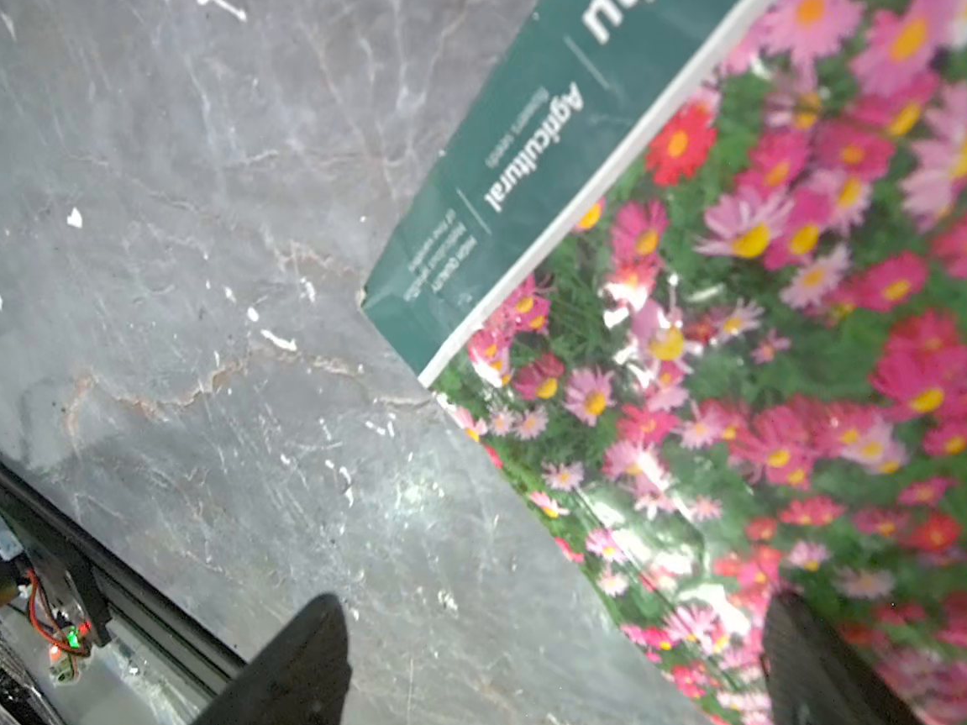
What's the left-right and up-down distance between where the gripper is pointing and the flower-field packet at (904,279)? [cm]
Answer:
4.0 cm right and 6.0 cm up in the gripper frame.
Depth reading at the flower-field packet at (904,279)? [cm]
Answer:
6.7 cm, roughly.
